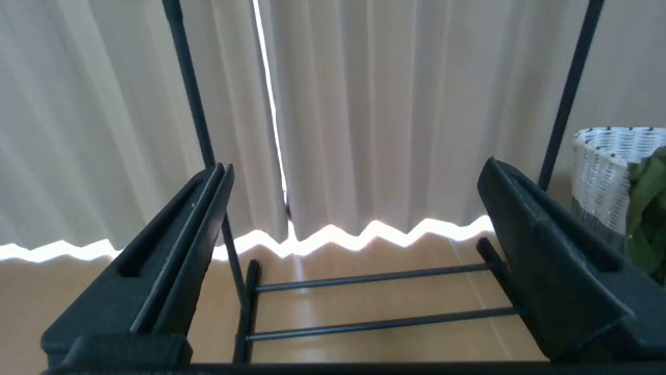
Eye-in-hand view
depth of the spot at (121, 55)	87cm
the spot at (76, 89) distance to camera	94cm
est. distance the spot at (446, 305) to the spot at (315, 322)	36cm
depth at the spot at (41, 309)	103cm
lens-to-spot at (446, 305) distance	94cm
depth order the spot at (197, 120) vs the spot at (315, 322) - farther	The spot at (315, 322)
